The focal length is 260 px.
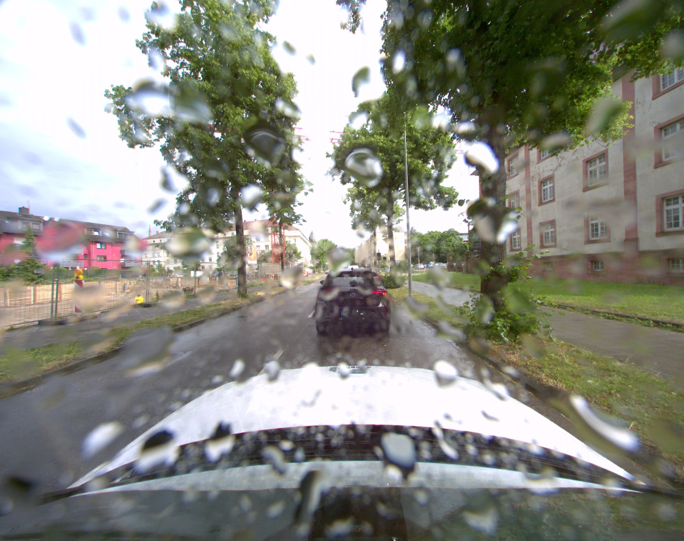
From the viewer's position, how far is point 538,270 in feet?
67.4

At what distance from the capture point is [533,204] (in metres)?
20.8

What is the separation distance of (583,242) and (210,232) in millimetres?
22195

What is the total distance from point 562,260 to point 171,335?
23.1 metres

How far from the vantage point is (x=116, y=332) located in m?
6.29

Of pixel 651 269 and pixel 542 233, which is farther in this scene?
pixel 542 233

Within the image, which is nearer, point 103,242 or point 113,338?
point 113,338

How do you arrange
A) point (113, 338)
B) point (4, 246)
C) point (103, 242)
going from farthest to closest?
point (103, 242) > point (4, 246) > point (113, 338)

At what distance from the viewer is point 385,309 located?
5.58 metres

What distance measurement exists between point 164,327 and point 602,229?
22481mm

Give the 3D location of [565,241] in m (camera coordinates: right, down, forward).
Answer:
(15.31, -1.87, 17.92)

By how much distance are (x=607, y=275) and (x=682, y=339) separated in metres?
14.3

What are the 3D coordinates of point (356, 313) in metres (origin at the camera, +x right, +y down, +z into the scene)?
(0.21, 0.93, 5.46)

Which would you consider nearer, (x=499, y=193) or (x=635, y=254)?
(x=499, y=193)

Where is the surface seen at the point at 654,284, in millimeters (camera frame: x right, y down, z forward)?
(12981, 655, 10804)

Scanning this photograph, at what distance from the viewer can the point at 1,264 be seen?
36.2 metres

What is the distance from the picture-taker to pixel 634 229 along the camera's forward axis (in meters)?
13.6

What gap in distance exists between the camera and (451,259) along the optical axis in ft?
125

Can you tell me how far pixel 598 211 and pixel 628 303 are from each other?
1252 centimetres

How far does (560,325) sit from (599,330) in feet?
1.97

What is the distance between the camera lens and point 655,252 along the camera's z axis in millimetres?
12644

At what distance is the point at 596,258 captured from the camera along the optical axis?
1567cm

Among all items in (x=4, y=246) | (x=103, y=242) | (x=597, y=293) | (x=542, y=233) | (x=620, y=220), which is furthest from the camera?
(x=103, y=242)
